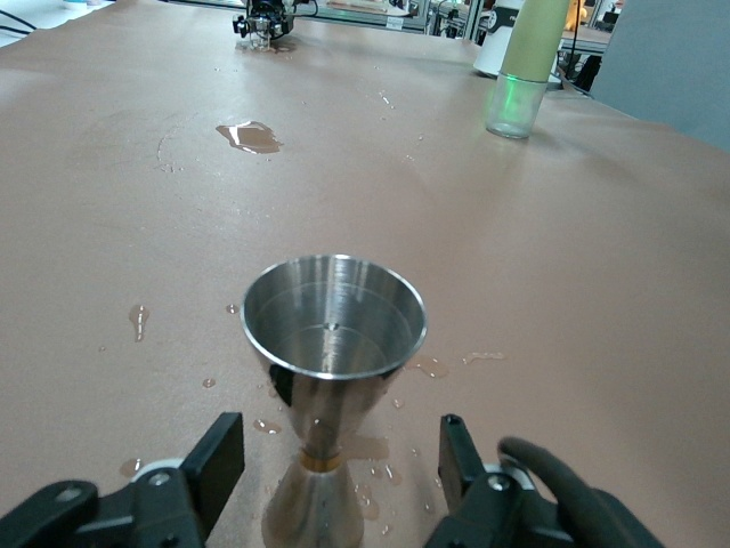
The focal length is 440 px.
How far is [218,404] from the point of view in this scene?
0.225 metres

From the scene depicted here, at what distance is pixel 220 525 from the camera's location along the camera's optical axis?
0.179 meters

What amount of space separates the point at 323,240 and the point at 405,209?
0.106 metres

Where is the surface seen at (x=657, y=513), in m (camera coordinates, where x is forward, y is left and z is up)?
(0.207, -0.137, -0.111)

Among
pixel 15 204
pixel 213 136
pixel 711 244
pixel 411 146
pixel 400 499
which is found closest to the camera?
pixel 400 499

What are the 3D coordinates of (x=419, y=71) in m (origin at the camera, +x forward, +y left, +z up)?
(1.033, -0.119, 0.486)

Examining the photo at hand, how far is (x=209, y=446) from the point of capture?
12.9 centimetres

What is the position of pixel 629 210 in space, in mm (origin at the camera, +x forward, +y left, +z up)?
(501, -298, 78)

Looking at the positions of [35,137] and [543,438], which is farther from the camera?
[35,137]

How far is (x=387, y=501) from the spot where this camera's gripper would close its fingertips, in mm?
52

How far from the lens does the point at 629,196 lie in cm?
53.8

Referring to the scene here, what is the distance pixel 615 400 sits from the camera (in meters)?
0.262

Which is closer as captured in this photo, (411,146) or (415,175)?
(415,175)

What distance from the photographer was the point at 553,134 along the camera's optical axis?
72.7 cm

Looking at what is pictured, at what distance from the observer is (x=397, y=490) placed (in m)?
0.200

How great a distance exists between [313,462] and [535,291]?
25.1cm

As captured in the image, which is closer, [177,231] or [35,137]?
[177,231]

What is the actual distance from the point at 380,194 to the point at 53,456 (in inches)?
13.49

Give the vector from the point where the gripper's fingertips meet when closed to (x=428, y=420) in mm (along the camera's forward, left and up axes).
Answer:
(69, -42, -13)

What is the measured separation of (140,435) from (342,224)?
238 millimetres

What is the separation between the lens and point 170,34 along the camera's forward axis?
1014 mm

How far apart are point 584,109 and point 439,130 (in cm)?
46.1

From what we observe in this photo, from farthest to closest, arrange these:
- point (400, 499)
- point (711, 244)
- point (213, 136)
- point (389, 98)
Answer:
point (389, 98), point (213, 136), point (711, 244), point (400, 499)

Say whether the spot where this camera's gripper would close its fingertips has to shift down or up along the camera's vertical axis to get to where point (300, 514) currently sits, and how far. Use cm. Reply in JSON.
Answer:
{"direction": "down", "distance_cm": 2.7}

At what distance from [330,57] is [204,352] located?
95.5 cm

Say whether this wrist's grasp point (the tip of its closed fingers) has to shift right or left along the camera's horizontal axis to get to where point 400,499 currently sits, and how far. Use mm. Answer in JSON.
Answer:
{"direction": "right", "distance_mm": 25}

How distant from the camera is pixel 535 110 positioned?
0.667 meters
